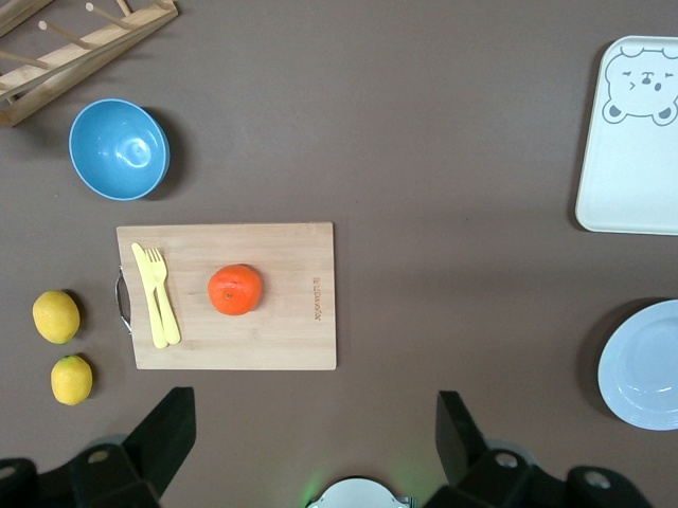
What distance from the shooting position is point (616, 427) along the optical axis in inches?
27.10

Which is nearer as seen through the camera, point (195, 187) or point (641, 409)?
point (195, 187)

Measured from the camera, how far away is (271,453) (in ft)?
2.339

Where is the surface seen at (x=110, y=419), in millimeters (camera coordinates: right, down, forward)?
(-402, 280, 707)

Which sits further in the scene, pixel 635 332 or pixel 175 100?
pixel 635 332

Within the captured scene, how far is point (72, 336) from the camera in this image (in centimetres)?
64.2

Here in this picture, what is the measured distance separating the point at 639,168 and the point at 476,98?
0.260 m

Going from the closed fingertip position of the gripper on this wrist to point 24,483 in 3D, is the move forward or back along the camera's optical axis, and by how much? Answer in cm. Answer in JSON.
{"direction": "back", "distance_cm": 6.9}

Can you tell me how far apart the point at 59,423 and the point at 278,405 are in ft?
1.273

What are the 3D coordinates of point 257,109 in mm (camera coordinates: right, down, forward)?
(-121, -214, 588)

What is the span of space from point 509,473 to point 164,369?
68.8cm

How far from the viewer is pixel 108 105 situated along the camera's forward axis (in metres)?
0.551

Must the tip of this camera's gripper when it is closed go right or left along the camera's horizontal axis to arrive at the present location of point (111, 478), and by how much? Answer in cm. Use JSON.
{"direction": "left", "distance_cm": 4.3}

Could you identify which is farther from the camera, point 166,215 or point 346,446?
point 346,446

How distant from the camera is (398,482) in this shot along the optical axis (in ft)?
2.360

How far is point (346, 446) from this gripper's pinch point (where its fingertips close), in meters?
0.602

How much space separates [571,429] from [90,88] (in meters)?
0.930

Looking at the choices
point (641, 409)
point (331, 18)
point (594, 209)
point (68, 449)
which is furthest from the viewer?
point (68, 449)

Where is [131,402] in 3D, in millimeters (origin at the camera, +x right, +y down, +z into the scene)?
(-361, 248, 699)

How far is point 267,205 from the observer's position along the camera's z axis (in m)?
0.619

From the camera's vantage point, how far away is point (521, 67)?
0.567 m

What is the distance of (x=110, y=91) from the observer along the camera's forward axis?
0.588 m

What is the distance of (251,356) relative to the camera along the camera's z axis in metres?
0.663

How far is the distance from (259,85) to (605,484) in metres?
0.598

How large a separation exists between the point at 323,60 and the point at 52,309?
1.792ft

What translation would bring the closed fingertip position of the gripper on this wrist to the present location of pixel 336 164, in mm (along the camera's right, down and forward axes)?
(2, -200, 438)

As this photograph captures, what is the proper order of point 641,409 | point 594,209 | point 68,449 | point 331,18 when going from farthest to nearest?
point 68,449
point 641,409
point 594,209
point 331,18
